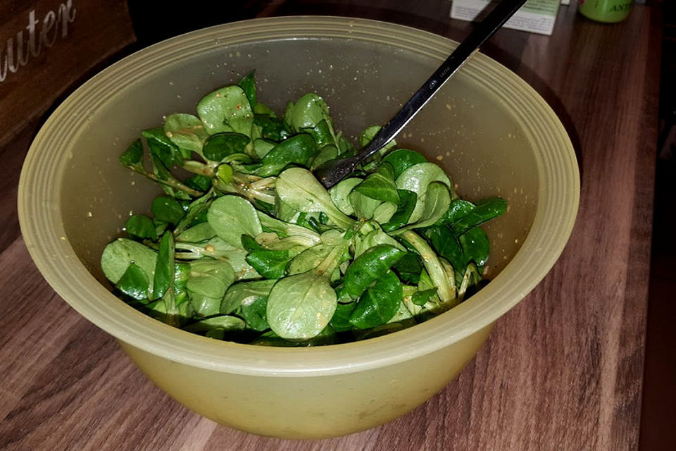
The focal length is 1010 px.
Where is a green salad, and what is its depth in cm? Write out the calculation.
Location: (292, 228)
Endpoints: (129, 217), (486, 254)
Apparent size = √((486 - 129)² + (254 - 217)²) = 359 px
Actual size ≈ 17.8 cm
Distance from the camera = focal length × actual size / apparent size = 1010 × 17.8 / 359 = 50.1 cm
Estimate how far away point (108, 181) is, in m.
0.525
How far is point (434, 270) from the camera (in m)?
0.489
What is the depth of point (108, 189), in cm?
52.6
